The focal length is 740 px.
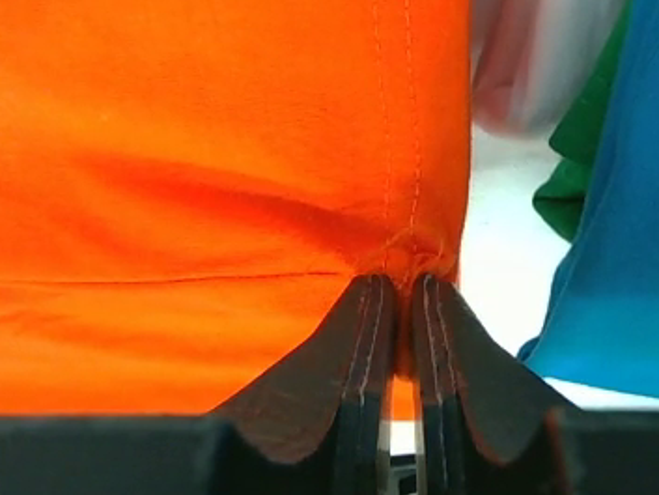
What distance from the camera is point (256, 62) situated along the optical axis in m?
0.150

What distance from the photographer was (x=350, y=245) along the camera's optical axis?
169 millimetres

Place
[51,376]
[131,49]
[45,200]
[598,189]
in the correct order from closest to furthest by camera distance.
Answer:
[598,189] < [131,49] < [45,200] < [51,376]

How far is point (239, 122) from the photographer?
158 mm

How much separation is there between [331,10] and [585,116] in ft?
0.176

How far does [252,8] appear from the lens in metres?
0.143

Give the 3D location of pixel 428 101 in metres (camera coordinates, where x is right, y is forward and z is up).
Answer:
(0.020, 0.149, 0.030)

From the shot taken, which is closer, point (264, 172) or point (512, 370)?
point (512, 370)

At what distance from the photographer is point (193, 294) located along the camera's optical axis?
0.625 ft

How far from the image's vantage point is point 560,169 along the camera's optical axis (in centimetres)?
16.6

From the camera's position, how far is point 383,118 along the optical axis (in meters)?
0.152

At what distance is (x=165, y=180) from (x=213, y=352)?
5.4cm

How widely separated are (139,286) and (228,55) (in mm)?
70

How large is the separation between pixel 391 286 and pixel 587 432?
10.7cm

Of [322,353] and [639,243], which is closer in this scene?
[322,353]

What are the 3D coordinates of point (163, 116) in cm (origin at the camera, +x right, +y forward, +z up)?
(-3.6, 16.1, 2.8)

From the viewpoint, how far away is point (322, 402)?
0.274ft

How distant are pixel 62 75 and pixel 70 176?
0.082 ft

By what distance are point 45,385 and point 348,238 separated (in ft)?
0.357

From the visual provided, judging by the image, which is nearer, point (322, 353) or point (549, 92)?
point (322, 353)

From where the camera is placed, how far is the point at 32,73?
6.29 inches

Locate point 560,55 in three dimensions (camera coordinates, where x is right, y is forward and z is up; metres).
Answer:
(0.044, 0.134, 0.037)

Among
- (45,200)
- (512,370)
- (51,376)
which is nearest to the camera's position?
(512,370)
